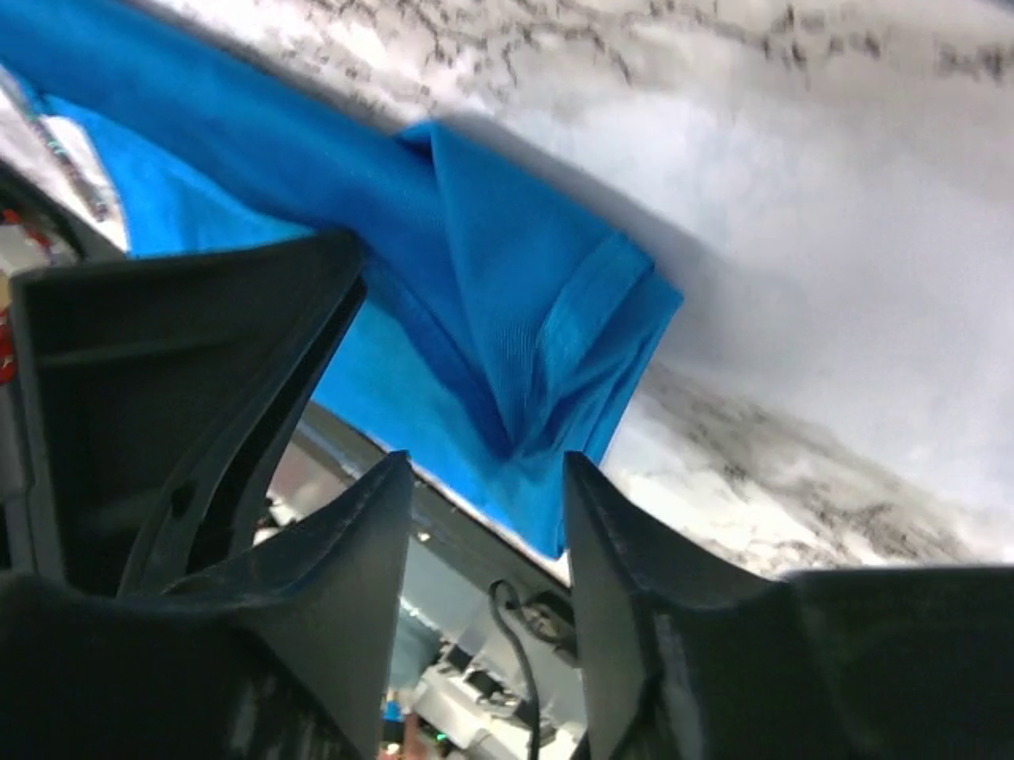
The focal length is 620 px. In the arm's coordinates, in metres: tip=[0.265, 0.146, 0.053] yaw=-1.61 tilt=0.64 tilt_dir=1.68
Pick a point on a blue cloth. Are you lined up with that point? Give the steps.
Blue cloth: at (498, 347)
Spot straight below the gripper: (573, 360)
Offset right in the image ≈ 0.000 m
Offset up in the image ≈ 0.037 m
Image right, in the arm's axes = (cos(yaw), sin(yaw)) = (cos(-1.61), sin(-1.61)) = (-0.039, -0.999)
Image up, in the arm's axes = (-sin(yaw), cos(yaw)) = (0.999, -0.039)
Move = offset right × image right + offset up × image up = 0.000 × (-0.039, -0.999) + 0.037 × (0.999, -0.039) = (0.037, -0.001) m
Target = tip + move = (0.265, 0.146) + (0.037, -0.001) = (0.302, 0.145) m
Distance to move = √(0.037² + (-0.001)²) = 0.037 m
Lined up (within 0.02 m)? 0.037 ≥ 0.02, so no
